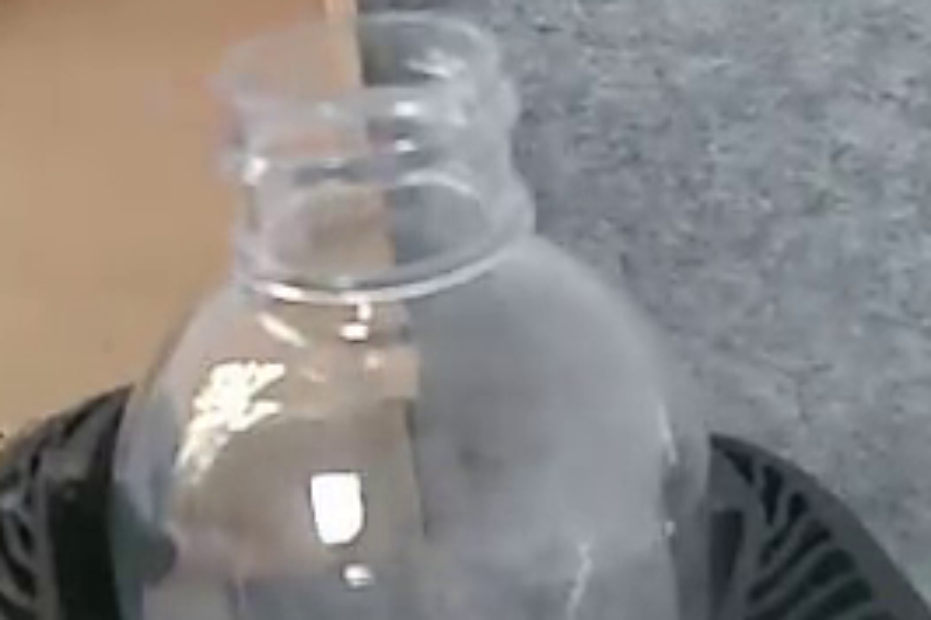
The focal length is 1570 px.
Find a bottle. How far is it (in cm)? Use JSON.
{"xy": [418, 471], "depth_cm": 11.0}
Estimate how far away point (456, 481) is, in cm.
11.0
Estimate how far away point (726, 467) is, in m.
0.116
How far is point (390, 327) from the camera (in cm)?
10.9
